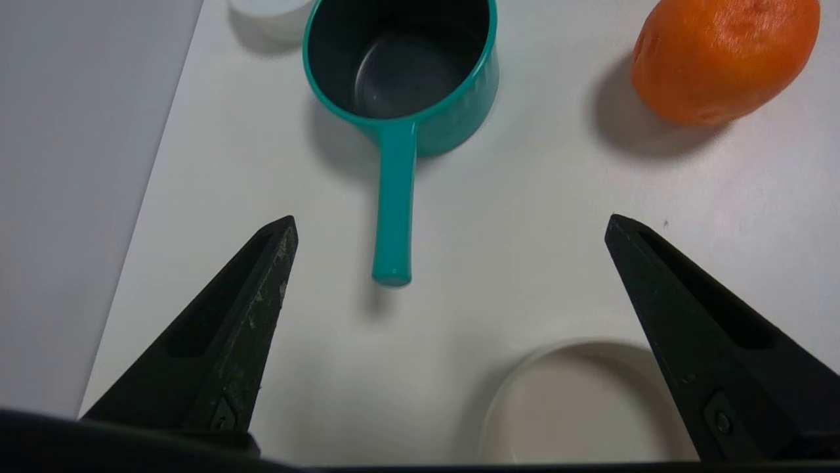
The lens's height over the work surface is 0.265 meters.
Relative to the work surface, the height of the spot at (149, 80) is 0.023 meters.
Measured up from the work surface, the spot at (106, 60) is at 0.056 meters.
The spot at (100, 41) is 0.064 meters above the work surface.
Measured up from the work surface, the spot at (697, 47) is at 0.067 meters.
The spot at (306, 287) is 0.000 meters above the work surface.
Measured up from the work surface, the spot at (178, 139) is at 0.000 meters.
